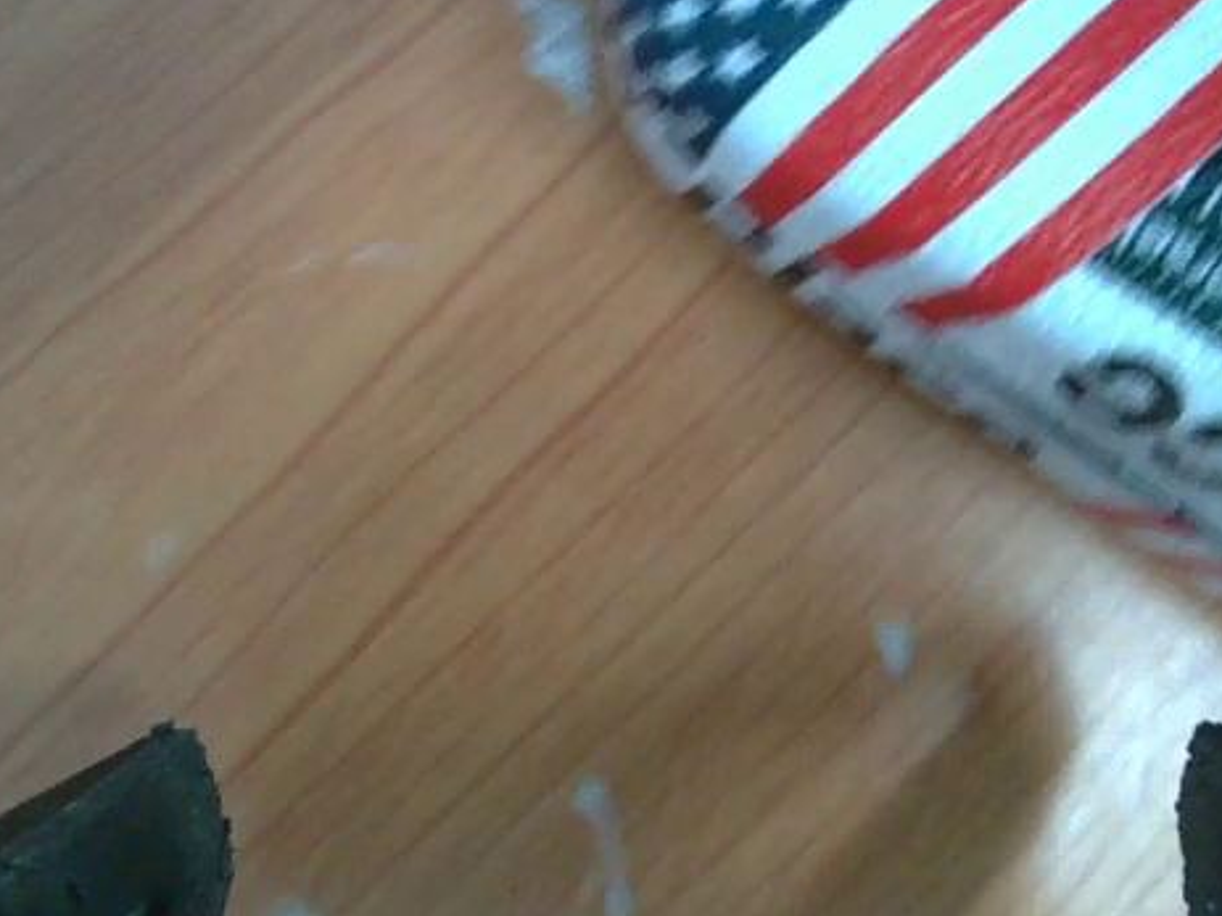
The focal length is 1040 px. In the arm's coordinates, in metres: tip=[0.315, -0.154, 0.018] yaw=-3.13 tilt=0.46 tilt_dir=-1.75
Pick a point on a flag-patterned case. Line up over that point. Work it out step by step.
Flag-patterned case: at (1115, 93)
Spot straight below the gripper: (684, 756)
Offset right in the picture ≈ 0.027 m
Offset up in the picture ≈ 0.056 m
Picture right, in the arm's axes = (cos(yaw), sin(yaw)) = (cos(-3.13), sin(-3.13)) = (-1.000, -0.012)
Picture up, in the arm's axes = (-sin(yaw), cos(yaw)) = (0.012, -1.000)
Move = offset right × picture right + offset up × picture up = 0.027 × (-1.000, -0.012) + 0.056 × (0.012, -1.000) = (-0.026, -0.056) m
New position = tip + move = (0.315, -0.154) + (-0.026, -0.056) = (0.289, -0.210) m
Length of the move = √((-0.026)² + (-0.056)²) = 0.062 m
Lined up before the move (within 0.02 m)? 0.062 ≥ 0.02, so no
